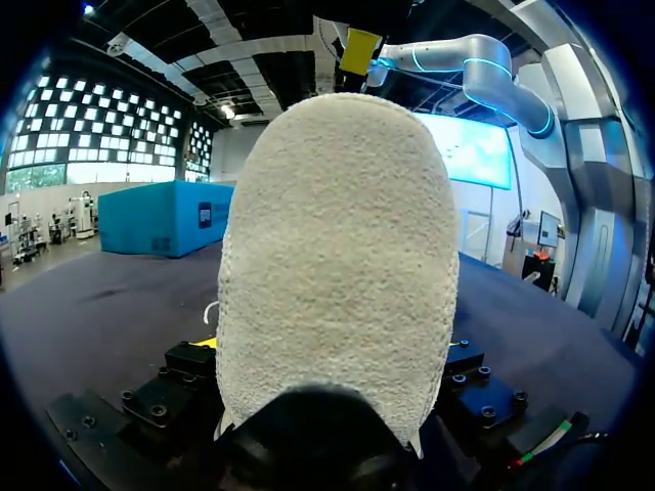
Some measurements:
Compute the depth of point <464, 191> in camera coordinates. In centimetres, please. Depth: 278.6 centimetres.
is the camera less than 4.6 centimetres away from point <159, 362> no
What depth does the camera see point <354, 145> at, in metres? Its depth is about 0.047 metres.
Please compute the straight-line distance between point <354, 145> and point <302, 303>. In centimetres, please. ~3.8 centimetres
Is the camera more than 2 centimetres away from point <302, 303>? yes
